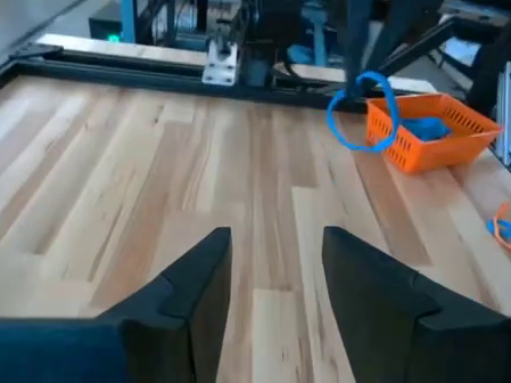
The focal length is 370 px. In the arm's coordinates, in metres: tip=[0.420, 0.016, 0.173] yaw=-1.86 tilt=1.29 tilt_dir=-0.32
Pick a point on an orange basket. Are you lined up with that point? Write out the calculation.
Orange basket: pixel (417, 155)
Going straight down, the gripper lands: below the picture
Error right in the picture ≈ 0.208 m
Error up in the picture ≈ 0.299 m
Picture right, in the arm's axes = (cos(yaw), sin(yaw)) = (cos(-1.86), sin(-1.86)) = (-0.285, -0.958)
Picture up, in the arm's axes = (-sin(yaw), cos(yaw)) = (0.958, -0.285)
Move = error right × picture right + error up × picture up = 0.208 × (-0.285, -0.958) + 0.299 × (0.958, -0.285) = (0.227, -0.284) m
New position = tip + move = (0.420, 0.016) + (0.227, -0.284) = (0.647, -0.268) m
Distance to move = √(0.227² + (-0.284)²) = 0.364 m
Lined up (within 0.02 m)? 0.364 ≥ 0.02, so no
